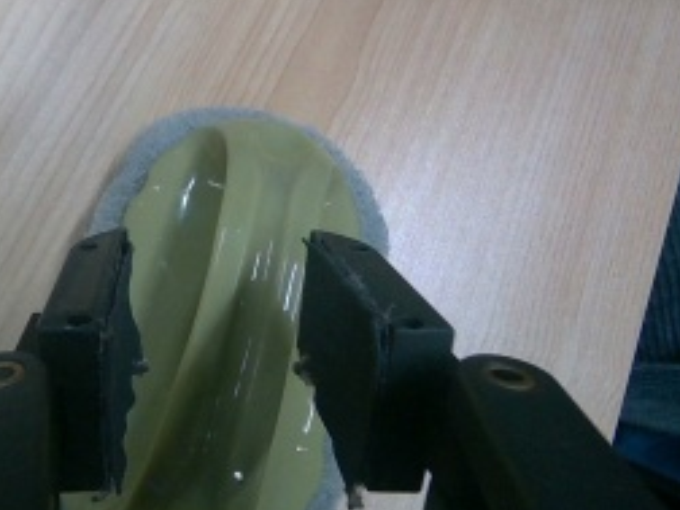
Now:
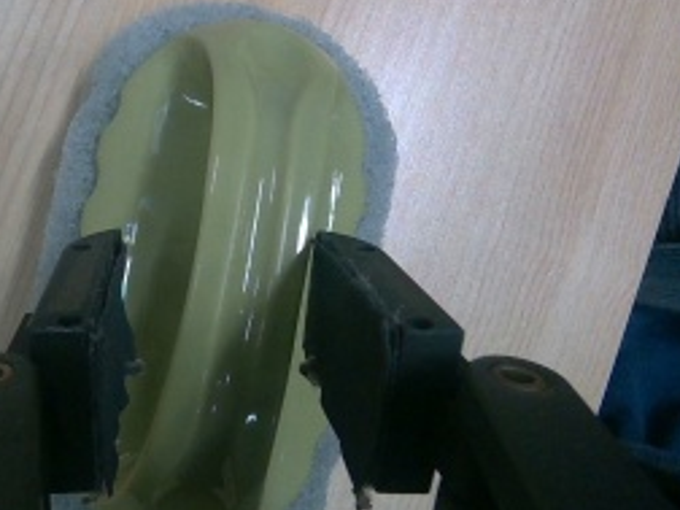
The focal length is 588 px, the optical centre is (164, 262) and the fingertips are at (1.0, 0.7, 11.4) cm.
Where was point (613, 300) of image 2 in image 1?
[602, 400]
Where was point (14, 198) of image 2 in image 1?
[45, 259]
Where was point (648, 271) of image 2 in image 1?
[640, 387]
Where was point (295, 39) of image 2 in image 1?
[300, 135]
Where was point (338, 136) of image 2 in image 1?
[332, 219]
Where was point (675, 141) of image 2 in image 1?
[648, 259]
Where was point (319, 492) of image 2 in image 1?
out of view
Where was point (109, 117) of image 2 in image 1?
[136, 191]
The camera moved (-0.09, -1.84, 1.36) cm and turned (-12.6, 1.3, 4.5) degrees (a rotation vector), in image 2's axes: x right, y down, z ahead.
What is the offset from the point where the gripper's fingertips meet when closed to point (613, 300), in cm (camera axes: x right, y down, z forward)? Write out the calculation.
In image 1: (602, 400)
Lens distortion: small
Corrected for the turn = (602, 400) rotated by (12.6, -1.3, -4.5) degrees = (577, 235)
Parallax in y = 235 - 300 = -65 px
Pixels from centre = 235 - 262 = -27 px
Depth = (focal length * move down - pixels from centre * move ahead) / parallax = (588 * (-1.84) - (-27) * 1.36) / (-65) = (-1081.92 - (-36.72)) / (-65) = -1045.2 / (-65) = 16.1 cm
Right of the camera ~ 12.5 cm
Down from the camera ~ 1.1 cm
Offset = (right, down, depth) - fingertips = (12.5, 1.1, 16.1) - (1.0, 0.7, 11.4) = (11.5, 0.4, 4.7) cm
Between the fingers? no
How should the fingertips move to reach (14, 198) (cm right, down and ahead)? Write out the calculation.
In image 1: (45, 259)
Lens distortion: small
Corrected for the turn = (45, 259) rotated by (12.6, -1.3, -4.5) degrees = (23, 138)
Parallax in y = 138 - 198 = -60 px
Pixels from centre = 138 - 262 = -124 px
Depth = (focal length * move down - pixels from centre * move ahead) / parallax = (588 * (-1.84) - (-124) * 1.36) / (-60) = (-1081.92 - (-168.64)) / (-60) = -913.28 / (-60) = 15.2 cm
Right of the camera = (x - centre x) * depth / focal length = (14 - 164) * 15.2 / 588 = -3.9 cm
Down from the camera = (y - centre y) * depth / focal length = (198 - 262) * 15.2 / 588 = -1.7 cm
Offset = (right, down, depth) - fingertips = (-3.9, -1.7, 15.2) - (1.0, 0.7, 11.4) = (-4.9, -2.4, 3.8) cm
Between the fingers? no
